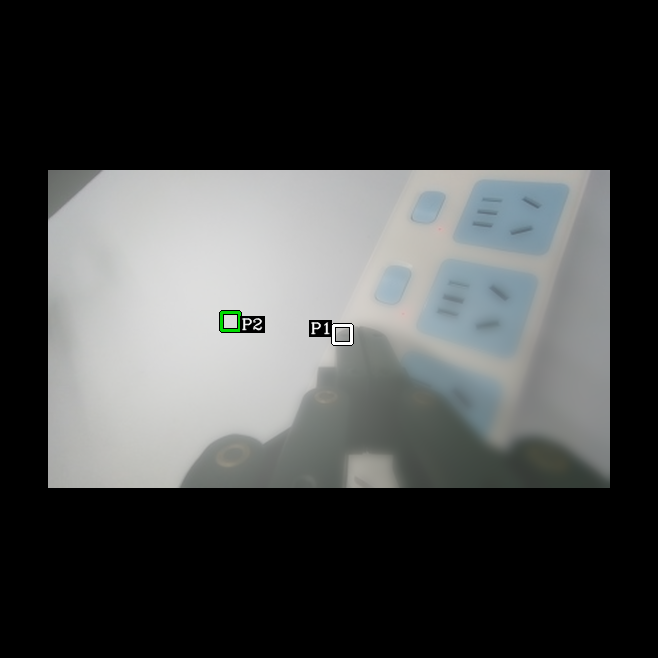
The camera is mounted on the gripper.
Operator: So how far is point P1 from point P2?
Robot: approximately 115 millimetres
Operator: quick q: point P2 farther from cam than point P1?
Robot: yes
